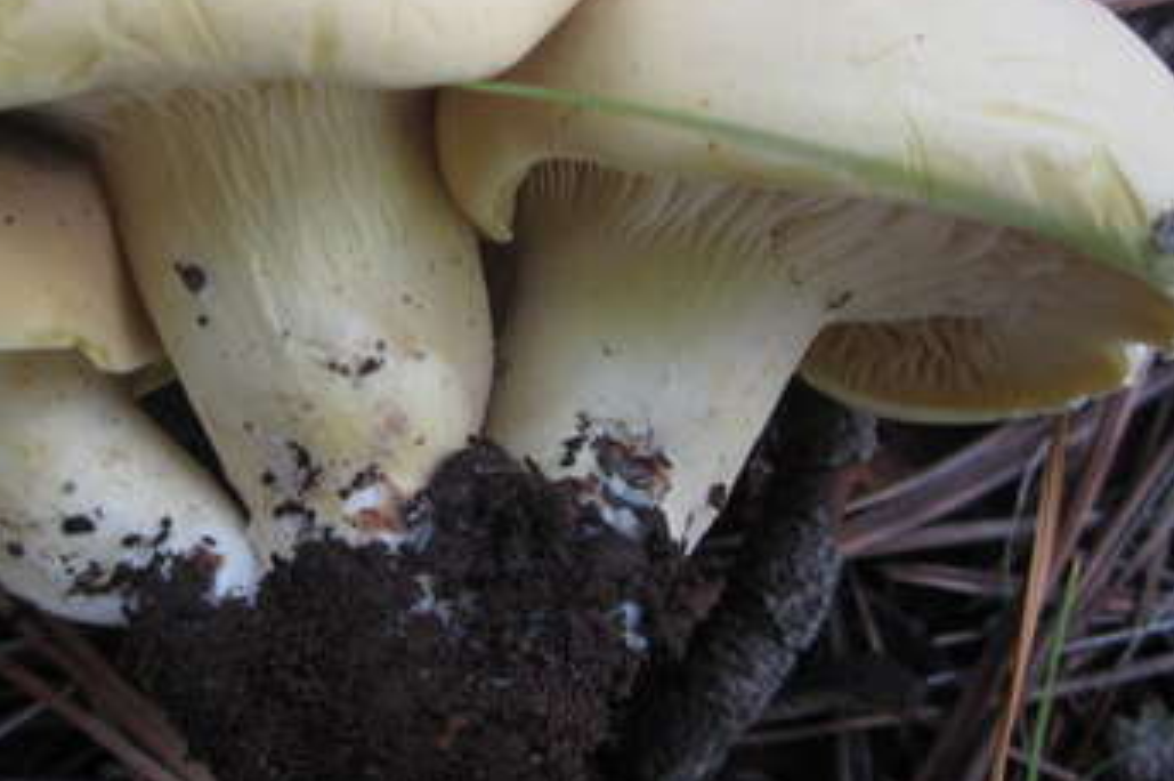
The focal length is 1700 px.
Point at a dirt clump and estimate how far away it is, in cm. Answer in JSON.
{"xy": [419, 659], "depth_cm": 20.0}
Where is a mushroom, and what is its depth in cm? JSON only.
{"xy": [213, 29], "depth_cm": 16.6}
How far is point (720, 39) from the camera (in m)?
0.180
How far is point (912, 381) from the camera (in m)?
0.243
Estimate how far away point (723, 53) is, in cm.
17.9
